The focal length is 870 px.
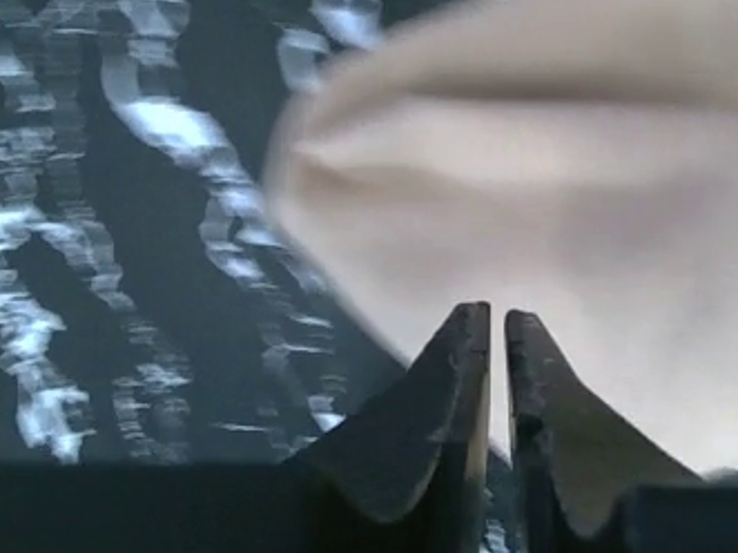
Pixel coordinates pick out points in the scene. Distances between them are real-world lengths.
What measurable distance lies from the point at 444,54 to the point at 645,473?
5.65 inches

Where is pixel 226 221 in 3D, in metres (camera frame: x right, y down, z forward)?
(-0.039, -0.016, 0.253)

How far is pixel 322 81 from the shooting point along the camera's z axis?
22.5 centimetres

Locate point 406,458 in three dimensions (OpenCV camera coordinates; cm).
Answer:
(0.4, 1.7, 8.5)

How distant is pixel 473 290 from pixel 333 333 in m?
0.07

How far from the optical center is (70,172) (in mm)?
268

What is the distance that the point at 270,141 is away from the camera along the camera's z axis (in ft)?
0.78

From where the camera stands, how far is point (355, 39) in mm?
218

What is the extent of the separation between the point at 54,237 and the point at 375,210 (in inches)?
4.75

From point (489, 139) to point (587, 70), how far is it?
0.086ft

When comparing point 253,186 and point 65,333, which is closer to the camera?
point 253,186

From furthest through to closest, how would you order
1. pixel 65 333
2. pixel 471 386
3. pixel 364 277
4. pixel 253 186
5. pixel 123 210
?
pixel 65 333 > pixel 123 210 > pixel 253 186 > pixel 364 277 > pixel 471 386

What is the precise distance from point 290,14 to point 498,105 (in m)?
0.07

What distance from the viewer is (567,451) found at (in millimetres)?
86

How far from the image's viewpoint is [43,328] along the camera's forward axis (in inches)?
11.66

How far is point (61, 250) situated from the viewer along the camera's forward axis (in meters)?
0.28

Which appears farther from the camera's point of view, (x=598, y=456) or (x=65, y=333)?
(x=65, y=333)

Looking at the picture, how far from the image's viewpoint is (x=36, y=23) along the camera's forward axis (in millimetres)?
253

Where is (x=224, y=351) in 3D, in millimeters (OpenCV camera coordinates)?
(-42, 22, 272)

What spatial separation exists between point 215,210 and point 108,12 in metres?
0.06

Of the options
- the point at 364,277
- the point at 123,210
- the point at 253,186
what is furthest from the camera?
the point at 123,210

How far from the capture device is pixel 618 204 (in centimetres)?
17.7
